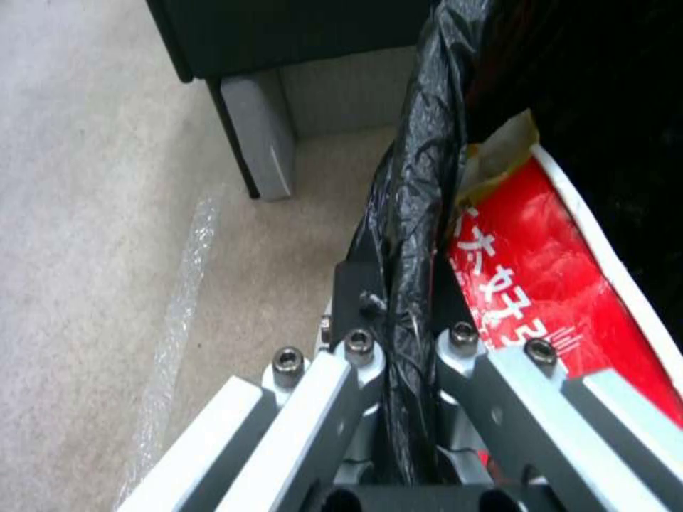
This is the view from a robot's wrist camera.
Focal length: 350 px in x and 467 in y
The picture puts the surface at column 302, row 264 at a depth of twenty inches.
The real-world distance between the surface at column 40, row 483 and the surface at column 323, row 205 is approximately eighteen inches.
As far as I can tell, the surface at column 323, row 205 is twenty-two inches from the camera.
From the lens, the surface at column 160, row 193 is about twenty-five inches away.
The scene depth at the surface at column 40, row 483 is sixteen inches.
From the lens, the surface at column 239, row 195 is about twenty-four inches away.
